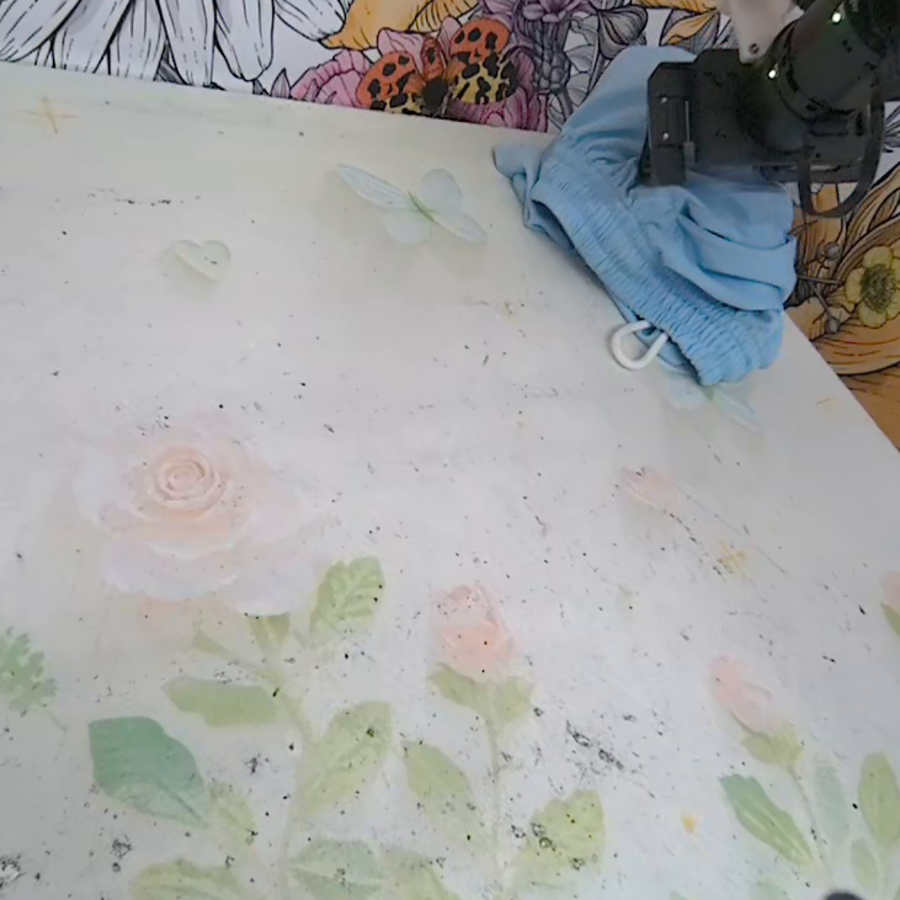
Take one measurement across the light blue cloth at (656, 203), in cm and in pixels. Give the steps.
Real span ≈ 22.3 cm
Edges: (581, 106), (775, 356)
Span in pixels = √((775 − 581)² + (356 − 106)²) = 316 px
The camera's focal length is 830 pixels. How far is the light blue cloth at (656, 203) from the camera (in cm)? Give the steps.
Depth = focal length × real span ÷ span in pixels = 830 × 22.3 ÷ 316 = 58.6 cm
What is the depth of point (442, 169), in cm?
65.7
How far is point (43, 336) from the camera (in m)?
0.409
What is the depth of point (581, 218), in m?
0.606
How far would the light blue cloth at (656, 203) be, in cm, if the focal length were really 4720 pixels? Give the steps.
Depth = focal length × real span ÷ span in pixels = 4720 × 22.3 ÷ 316 = 333.1 cm
